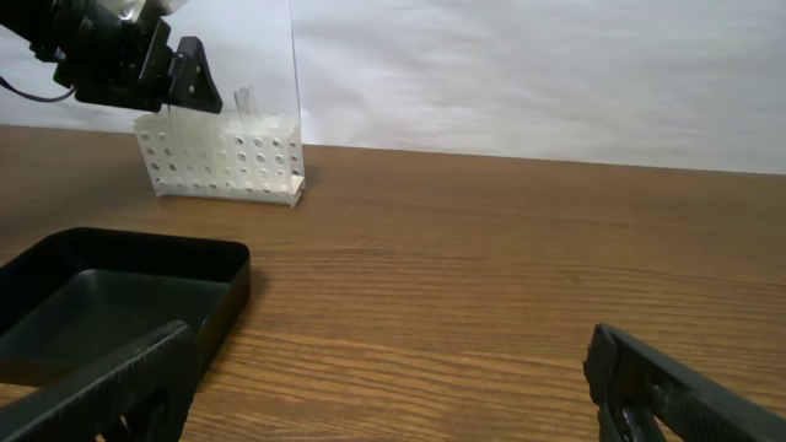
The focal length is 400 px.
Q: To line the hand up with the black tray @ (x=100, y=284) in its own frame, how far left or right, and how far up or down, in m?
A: Left by 0.265 m; down by 0.142 m.
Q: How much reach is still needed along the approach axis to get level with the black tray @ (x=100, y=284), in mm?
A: 211 mm.
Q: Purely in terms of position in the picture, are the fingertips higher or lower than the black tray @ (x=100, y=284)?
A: Lower.
